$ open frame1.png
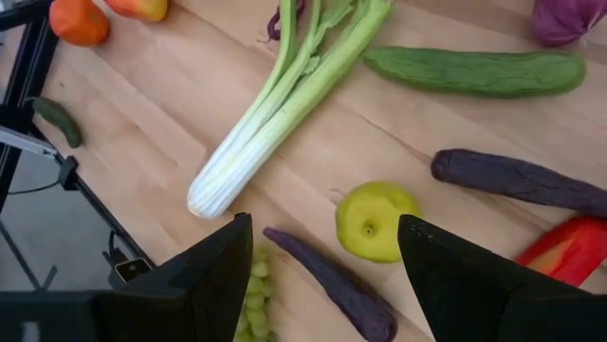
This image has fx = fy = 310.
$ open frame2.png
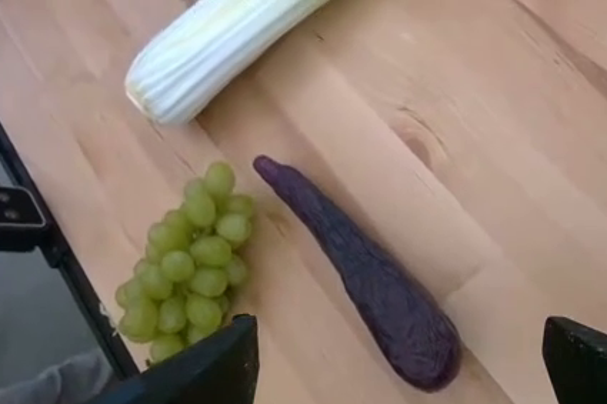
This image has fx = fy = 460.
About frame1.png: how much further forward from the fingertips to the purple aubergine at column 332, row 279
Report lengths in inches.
Around 5.9 in.
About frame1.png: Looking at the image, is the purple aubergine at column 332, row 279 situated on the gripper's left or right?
Right.
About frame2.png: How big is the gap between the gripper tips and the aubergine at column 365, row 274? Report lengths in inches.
Around 4.9 in.
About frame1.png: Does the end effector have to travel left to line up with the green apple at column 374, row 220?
No.
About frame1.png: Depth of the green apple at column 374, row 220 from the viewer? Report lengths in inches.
Around 9.9 in.
